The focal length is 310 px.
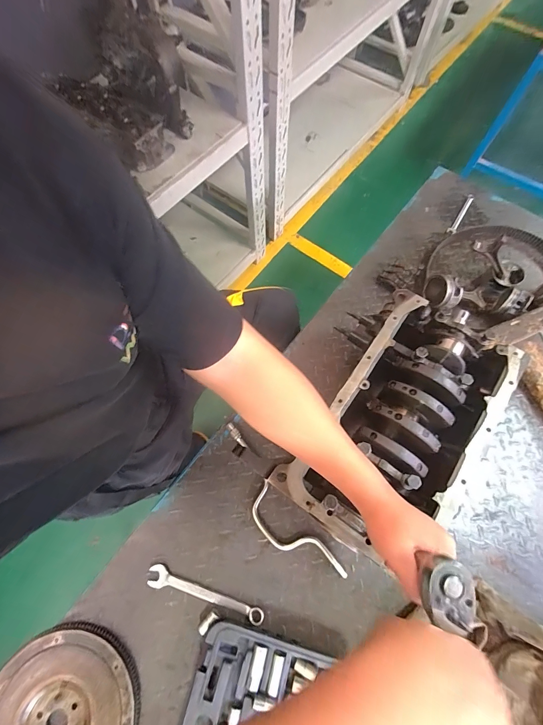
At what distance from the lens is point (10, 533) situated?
23.3 cm

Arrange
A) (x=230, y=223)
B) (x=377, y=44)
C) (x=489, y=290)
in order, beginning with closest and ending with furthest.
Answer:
(x=489, y=290) < (x=230, y=223) < (x=377, y=44)

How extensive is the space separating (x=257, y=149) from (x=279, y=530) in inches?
49.63

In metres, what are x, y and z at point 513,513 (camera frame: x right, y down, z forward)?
(0.533, 0.332, 0.684)

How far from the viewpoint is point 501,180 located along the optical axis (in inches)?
63.03

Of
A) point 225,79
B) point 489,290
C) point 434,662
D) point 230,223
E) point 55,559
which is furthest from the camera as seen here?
point 230,223

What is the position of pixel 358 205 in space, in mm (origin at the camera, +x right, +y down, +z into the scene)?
(508, -915, 1807)

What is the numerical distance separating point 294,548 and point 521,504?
0.515 m

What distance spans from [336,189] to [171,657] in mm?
2092

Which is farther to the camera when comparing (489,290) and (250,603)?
(489,290)

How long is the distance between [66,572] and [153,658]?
2.835 ft

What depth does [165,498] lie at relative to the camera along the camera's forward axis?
26.86 inches

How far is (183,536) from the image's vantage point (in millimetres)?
662

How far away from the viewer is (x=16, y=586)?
3.649 ft

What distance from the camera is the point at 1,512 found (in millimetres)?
221

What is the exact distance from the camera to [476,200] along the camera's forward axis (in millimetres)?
975

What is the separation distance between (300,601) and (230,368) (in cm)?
56.5

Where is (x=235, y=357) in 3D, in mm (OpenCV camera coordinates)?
(-40, -5, 340)

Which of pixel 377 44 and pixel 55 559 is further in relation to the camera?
pixel 377 44

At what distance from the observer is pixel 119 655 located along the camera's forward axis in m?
0.584

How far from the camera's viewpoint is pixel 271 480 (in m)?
0.464

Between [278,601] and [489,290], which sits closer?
[278,601]

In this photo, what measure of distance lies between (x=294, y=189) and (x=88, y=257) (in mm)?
1801
